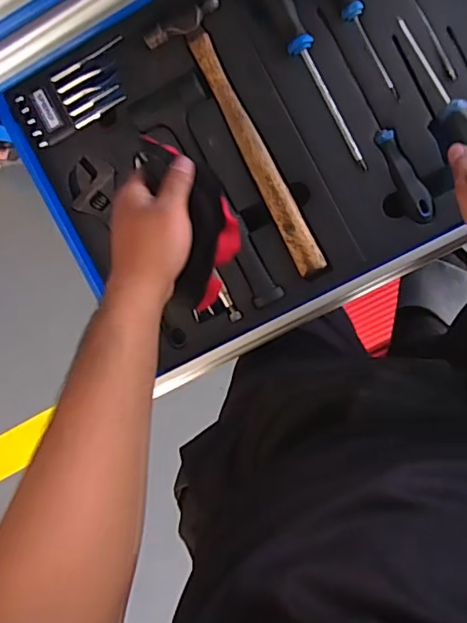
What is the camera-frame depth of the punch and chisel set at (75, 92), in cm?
61.7
